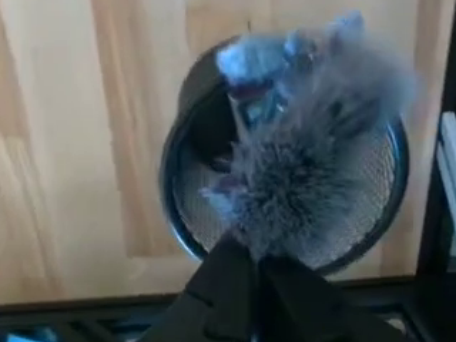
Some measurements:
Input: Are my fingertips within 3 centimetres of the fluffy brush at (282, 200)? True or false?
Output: true
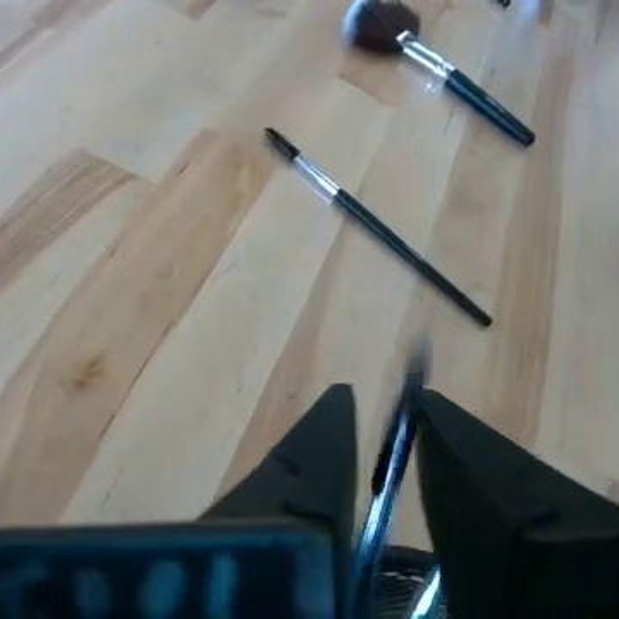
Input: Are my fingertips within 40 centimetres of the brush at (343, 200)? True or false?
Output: true
